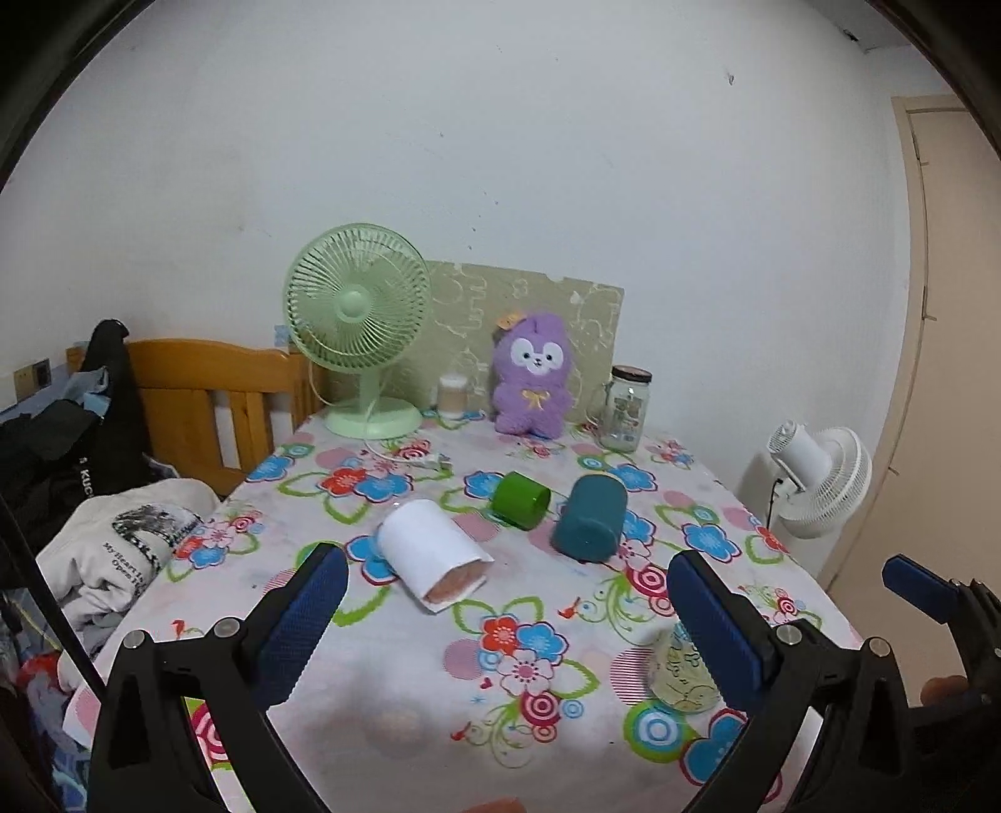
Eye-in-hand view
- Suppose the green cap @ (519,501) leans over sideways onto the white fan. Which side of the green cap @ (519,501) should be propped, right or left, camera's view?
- right
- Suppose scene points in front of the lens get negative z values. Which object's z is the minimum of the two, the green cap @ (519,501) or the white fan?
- the white fan
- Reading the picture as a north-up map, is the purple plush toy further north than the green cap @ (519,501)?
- yes
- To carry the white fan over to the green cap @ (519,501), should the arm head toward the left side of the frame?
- yes
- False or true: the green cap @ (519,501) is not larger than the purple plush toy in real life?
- true
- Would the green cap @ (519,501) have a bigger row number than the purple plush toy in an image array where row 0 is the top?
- yes
